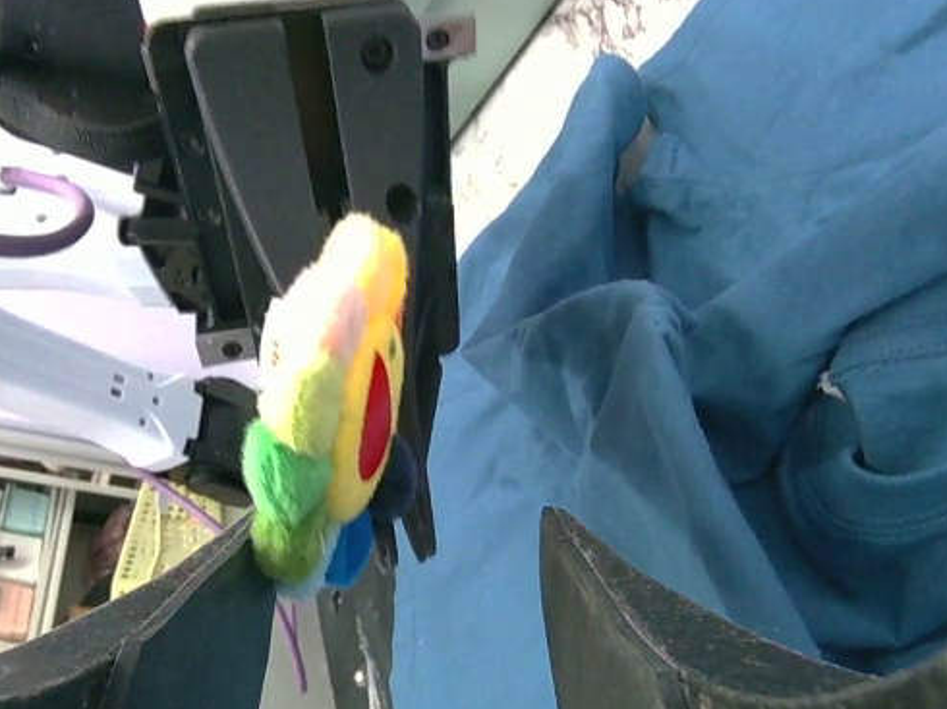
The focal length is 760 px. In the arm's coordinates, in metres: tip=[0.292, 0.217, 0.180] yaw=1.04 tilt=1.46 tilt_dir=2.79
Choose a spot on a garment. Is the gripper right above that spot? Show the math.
Garment: at (764, 362)
Spot straight below the gripper: (858, 615)
Error right in the picture ≈ 0.008 m, ignoring height (the point only appears left of the landing spot because of the viewpoint)
Error up in the picture ≈ 0.074 m
Picture right, in the arm's axes = (cos(yaw), sin(yaw)) = (cos(1.04), sin(1.04)) = (0.506, 0.862)
Picture up, in the arm's axes = (-sin(yaw), cos(yaw)) = (-0.862, 0.506)
Move = error right · picture right + error up · picture up = 0.008 · (0.506, 0.862) + 0.074 · (-0.862, 0.506) = (-0.060, 0.044) m
Goal = tip + move = (0.292, 0.217) + (-0.060, 0.044) = (0.232, 0.261) m
Distance to move = √((-0.060)² + 0.044²) = 0.074 m
Lined up (within 0.02 m)? 0.074 ≥ 0.02, so no
